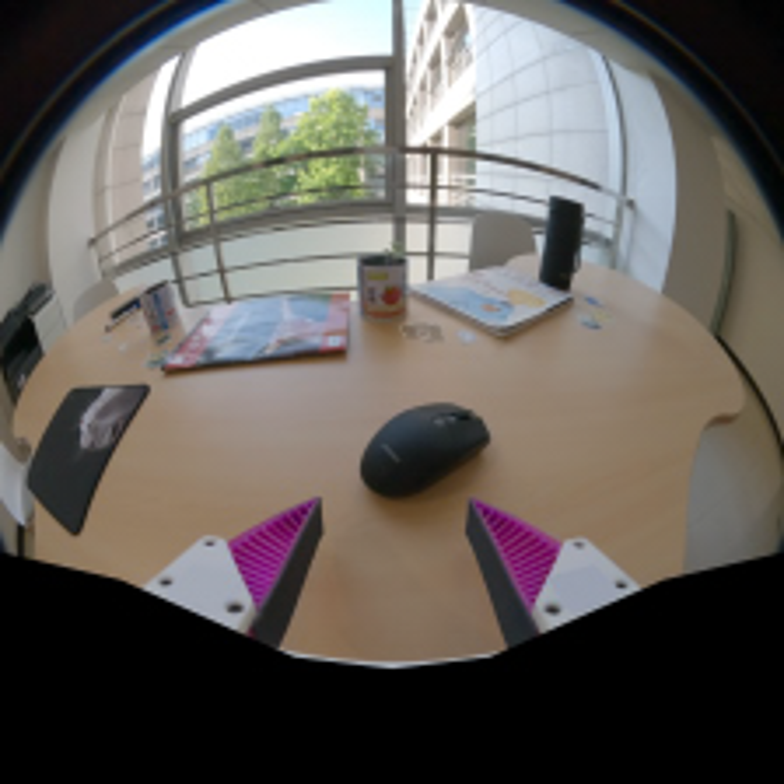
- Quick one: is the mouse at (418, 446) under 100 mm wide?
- Yes
